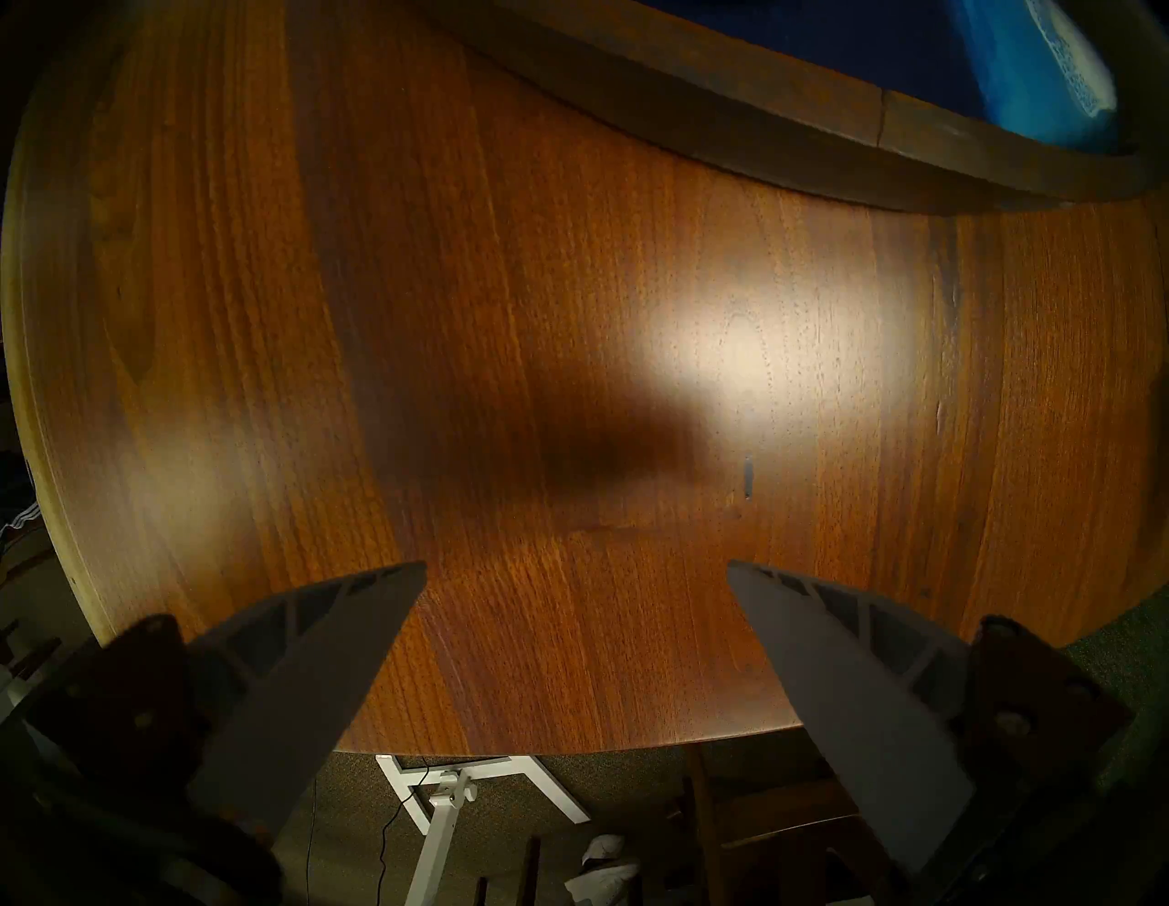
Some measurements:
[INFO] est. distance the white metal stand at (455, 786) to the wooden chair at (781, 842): 88.5 cm
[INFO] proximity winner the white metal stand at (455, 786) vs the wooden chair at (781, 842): the wooden chair
